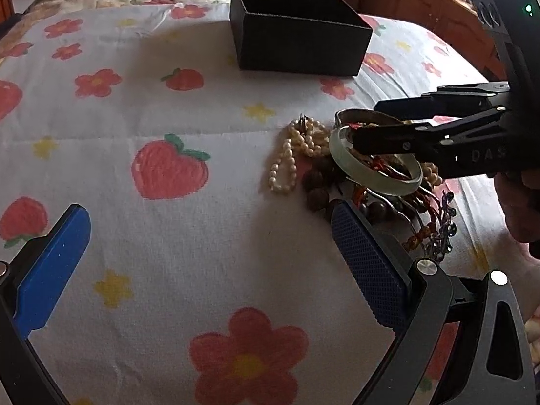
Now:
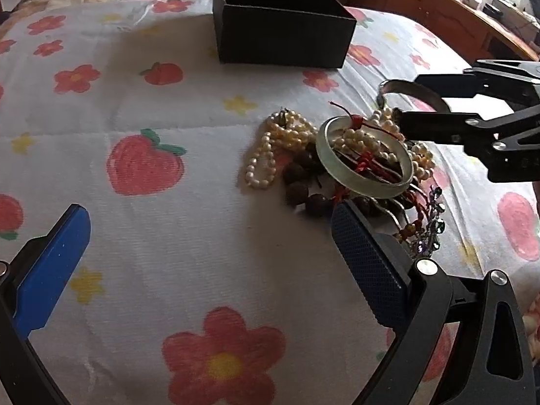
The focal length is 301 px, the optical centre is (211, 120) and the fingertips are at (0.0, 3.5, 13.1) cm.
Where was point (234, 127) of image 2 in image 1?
[255, 133]
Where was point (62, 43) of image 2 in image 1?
[80, 47]
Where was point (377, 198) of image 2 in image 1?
[393, 202]
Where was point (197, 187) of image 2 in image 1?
[221, 192]
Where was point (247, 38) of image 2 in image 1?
[266, 46]
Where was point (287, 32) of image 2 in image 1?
[306, 42]
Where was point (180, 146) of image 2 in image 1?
[204, 152]
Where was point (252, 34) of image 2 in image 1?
[272, 43]
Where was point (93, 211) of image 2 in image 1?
[118, 215]
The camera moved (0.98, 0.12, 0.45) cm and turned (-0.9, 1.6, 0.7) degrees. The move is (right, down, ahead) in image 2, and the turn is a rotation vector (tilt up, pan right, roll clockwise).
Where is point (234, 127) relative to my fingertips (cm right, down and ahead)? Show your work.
Match in image 1: (255, 133)
Lens distortion: small
With the camera's turn undone = (255, 133) rotated by (0.9, -1.6, -0.7) degrees = (247, 128)
Shift in x = 247 - 234 = 13 px
Pixels from centre = 247 - 211 = 36 px
Depth = (focal length * move right - pixels from centre * move ahead) / shift = (301 * 0.98 - 36 * 0.45) / 13 = (294.98 - 16.2) / 13 = 278.78 / 13 = 21.4 cm
Right of the camera = (x - centre x) * depth / focal length = (234 - 211) * 21.4 / 301 = 1.6 cm
Down from the camera = (y - centre y) * depth / focal length = (127 - 120) * 21.4 / 301 = 0.5 cm
From the fingertips = (right, down, depth) - fingertips = (1.6, 0.5, 21.4) - (0.0, 3.5, 13.1) = (1.6, -3.0, 8.3) cm
Between the fingers? no
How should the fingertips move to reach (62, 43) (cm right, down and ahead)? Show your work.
Match in image 1: (80, 47)
Lens distortion: too large to triangulate
Depth: about 29.4 cm
Right of the camera: about -16.4 cm
Down from the camera: about -8.5 cm
From the fingertips = (right, down, depth) - fingertips = (-16.4, -8.5, 29.4) - (0.0, 3.5, 13.1) = (-16.4, -12.0, 16.3) cm
Between the fingers? no
